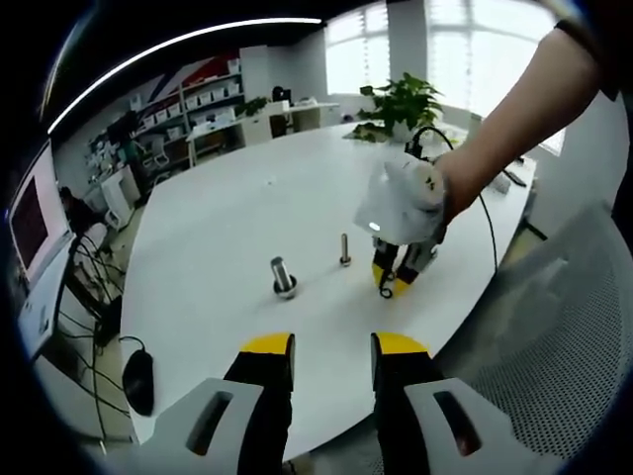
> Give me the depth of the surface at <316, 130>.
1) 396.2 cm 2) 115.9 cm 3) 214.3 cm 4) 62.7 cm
2)
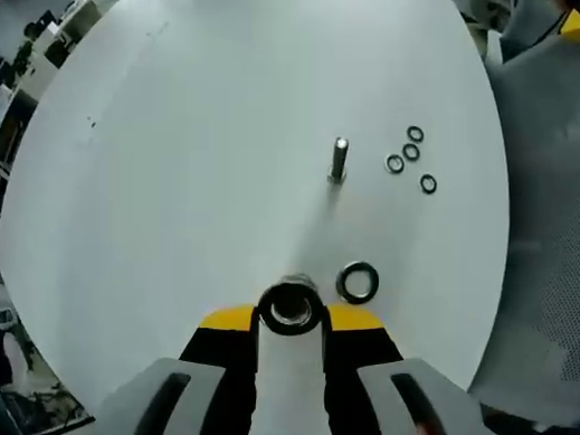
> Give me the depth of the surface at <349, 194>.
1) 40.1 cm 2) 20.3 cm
2)
